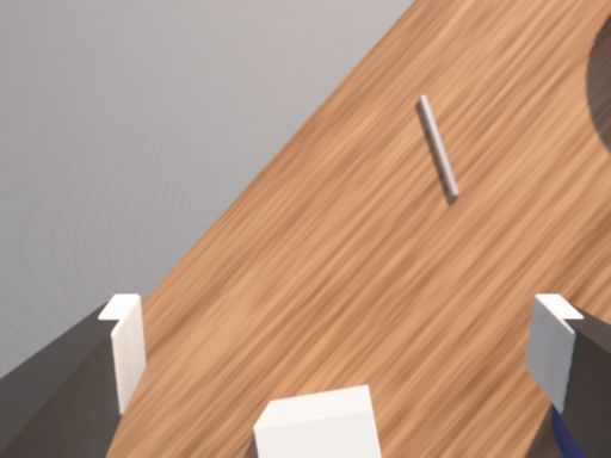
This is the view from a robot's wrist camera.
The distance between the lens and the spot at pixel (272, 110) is 45 inches.
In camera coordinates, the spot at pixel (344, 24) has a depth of 45 inches.
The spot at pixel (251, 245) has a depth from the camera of 9 inches.
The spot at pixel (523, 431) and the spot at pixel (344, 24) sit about 42 inches from each other.
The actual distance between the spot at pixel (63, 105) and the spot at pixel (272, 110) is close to 18 inches.
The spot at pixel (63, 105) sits 47 inches from the camera.
